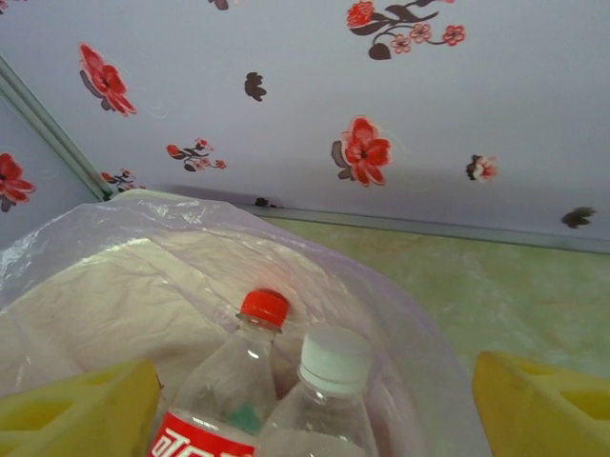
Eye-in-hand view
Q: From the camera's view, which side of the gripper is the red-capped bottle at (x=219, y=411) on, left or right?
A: Left
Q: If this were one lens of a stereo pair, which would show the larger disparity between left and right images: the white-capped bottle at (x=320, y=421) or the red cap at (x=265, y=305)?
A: The white-capped bottle
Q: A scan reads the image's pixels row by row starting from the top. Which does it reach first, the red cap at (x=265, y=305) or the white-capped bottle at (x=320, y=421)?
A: The red cap
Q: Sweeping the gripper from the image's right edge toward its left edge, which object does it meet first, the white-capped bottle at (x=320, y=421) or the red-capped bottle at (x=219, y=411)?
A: The white-capped bottle
